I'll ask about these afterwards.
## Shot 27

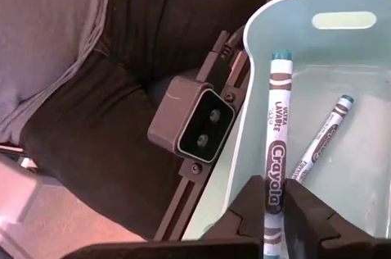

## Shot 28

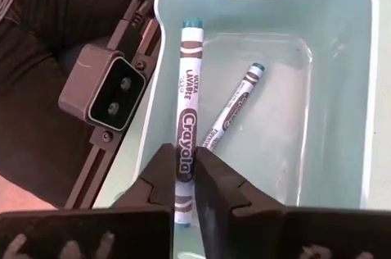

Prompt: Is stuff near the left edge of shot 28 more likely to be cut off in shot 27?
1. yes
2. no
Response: 2. no

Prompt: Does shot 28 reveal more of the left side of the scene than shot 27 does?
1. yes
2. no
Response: 2. no

